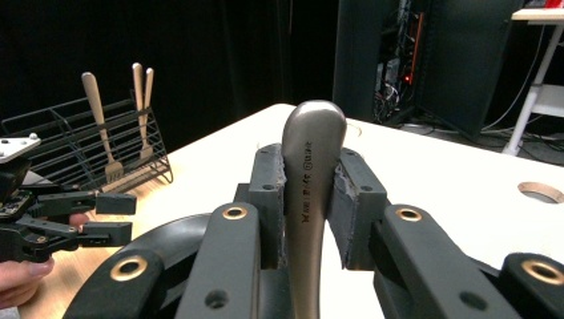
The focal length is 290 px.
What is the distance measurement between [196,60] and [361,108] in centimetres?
92.4

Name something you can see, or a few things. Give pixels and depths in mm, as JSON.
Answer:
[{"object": "metal utensil handle", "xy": [310, 193], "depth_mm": 95}]

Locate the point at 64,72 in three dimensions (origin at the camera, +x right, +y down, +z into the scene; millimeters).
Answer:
(-698, -280, 921)

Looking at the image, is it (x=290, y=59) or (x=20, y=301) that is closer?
(x=20, y=301)

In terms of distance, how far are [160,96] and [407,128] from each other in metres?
1.52

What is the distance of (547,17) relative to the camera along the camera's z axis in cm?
101.4

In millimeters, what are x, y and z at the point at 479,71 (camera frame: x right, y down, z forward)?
(981, -438, 1418)

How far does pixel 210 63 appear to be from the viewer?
132.4 cm

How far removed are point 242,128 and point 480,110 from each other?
137.4 cm

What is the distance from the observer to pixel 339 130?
88 mm

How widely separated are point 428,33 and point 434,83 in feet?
0.98

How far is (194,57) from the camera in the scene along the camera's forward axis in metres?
1.25

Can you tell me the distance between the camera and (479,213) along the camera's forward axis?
14.13 inches

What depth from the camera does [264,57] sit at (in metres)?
1.53

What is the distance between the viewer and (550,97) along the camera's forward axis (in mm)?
1388

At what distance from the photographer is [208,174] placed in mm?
490

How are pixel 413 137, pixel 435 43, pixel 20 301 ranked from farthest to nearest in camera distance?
pixel 435 43 > pixel 413 137 > pixel 20 301

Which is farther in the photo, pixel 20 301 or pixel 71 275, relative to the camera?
pixel 71 275
